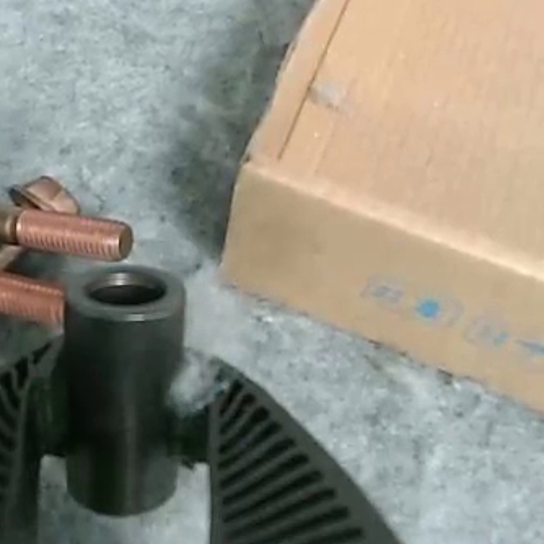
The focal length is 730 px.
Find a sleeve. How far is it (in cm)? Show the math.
Pixel: (121, 360)
Opposite edges: (106, 513), (122, 264)
Apparent span = sqrt((122 - 106)**2 + (513 - 264)**2) = 250 px
Real span ~ 4.1 cm
Depth = focal length * real span / apparent span = 730 * 4.1 / 250 = 12.0 cm
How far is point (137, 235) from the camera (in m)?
0.196
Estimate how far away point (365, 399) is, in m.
0.173
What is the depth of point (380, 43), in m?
0.231
